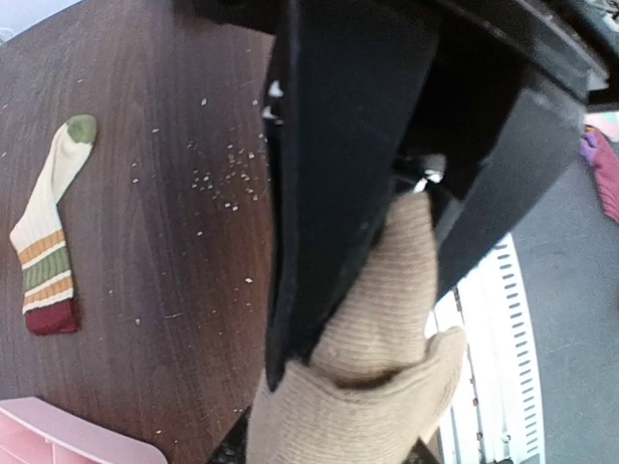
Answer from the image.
Query: How much farther from the viewer is the spot at pixel (x=221, y=257) than the spot at pixel (x=377, y=360)? A rough figure will do. Reply in plain English.
Result: It's 28 centimetres deeper.
Query: Depth of the spot at pixel (x=108, y=25) from the viewer? A rough figure will do. Reply in plain English.
Result: That's 43 centimetres.
Query: Which has more distance from the camera: the spot at pixel (x=253, y=49) or the spot at pixel (x=504, y=93)? Reply in plain English.
Result: Farther: the spot at pixel (x=253, y=49)
Query: What's the length of the vector from the spot at pixel (x=377, y=360) to the spot at pixel (x=253, y=49)? A rough figure will do. Reply in plain English.
Result: About 44 centimetres apart.
